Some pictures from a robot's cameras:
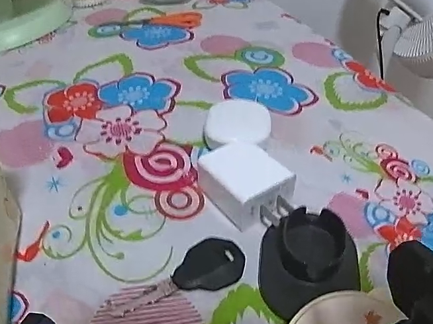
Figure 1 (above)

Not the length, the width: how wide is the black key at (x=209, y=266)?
3.4 cm
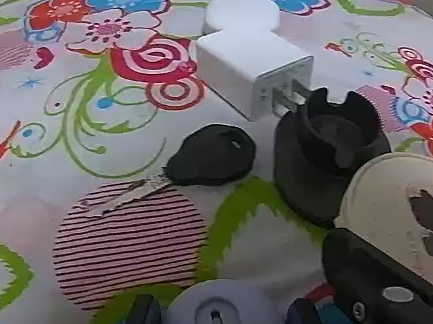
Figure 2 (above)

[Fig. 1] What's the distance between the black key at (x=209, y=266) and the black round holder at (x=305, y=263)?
4.9 cm
